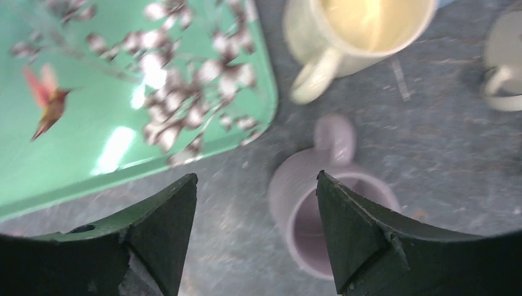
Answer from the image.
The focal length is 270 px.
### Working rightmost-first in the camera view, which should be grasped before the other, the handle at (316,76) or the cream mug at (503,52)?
The cream mug

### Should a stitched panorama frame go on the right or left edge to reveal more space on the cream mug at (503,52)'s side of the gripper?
Right

